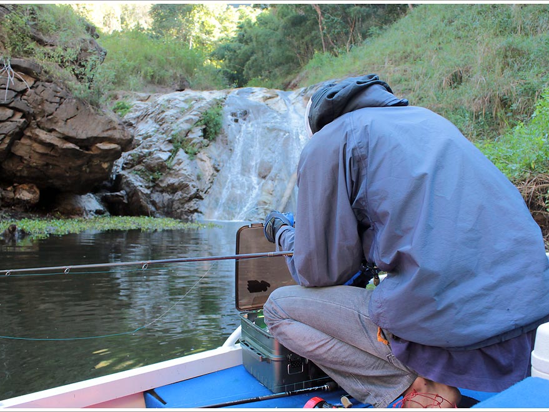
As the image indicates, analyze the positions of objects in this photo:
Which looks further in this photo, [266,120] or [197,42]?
[197,42]

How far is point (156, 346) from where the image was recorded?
176 inches

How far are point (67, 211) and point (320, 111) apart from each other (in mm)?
14957

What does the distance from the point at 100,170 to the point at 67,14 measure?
4377 mm

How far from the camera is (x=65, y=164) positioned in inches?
519

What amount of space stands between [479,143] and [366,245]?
1116cm

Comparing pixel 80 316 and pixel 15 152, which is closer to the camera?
pixel 80 316

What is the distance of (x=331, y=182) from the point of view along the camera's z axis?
157 cm

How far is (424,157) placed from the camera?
1.45 m

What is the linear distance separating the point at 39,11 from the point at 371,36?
17.2 m

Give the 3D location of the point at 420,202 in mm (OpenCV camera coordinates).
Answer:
(418, -11, 1407)

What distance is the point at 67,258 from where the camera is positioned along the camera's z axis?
8130 millimetres

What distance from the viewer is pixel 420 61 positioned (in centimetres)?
1760

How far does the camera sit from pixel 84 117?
41.3 ft

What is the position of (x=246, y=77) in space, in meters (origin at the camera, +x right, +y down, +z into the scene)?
(-1.82, -8.35, 32.09)

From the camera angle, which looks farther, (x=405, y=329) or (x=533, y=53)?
(x=533, y=53)

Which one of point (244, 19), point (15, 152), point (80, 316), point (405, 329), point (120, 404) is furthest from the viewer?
point (244, 19)

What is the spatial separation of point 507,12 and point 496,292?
1766 centimetres

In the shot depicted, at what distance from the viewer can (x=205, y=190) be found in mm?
17288

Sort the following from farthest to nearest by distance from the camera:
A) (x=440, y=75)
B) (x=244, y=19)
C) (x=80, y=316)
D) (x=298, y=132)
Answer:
(x=244, y=19) → (x=298, y=132) → (x=440, y=75) → (x=80, y=316)

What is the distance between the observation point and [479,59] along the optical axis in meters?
14.5

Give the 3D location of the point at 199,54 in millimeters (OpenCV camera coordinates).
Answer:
(-4284, -8687, 28371)

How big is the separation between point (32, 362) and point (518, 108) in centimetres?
1217
